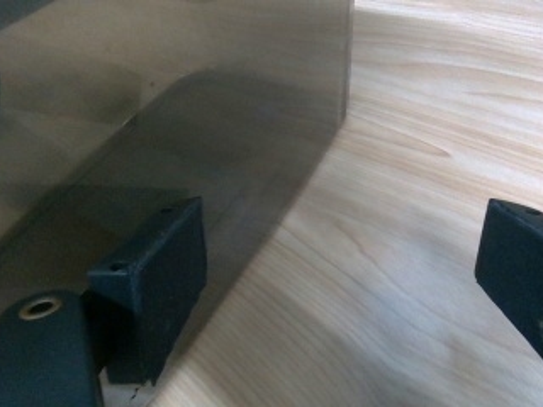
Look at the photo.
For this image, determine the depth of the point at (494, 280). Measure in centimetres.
The point at (494, 280) sits about 9 cm away.
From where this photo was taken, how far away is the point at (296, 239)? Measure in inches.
Depth: 6 in.
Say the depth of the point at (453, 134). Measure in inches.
That's 7 in.
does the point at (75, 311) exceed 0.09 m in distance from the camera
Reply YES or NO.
NO.
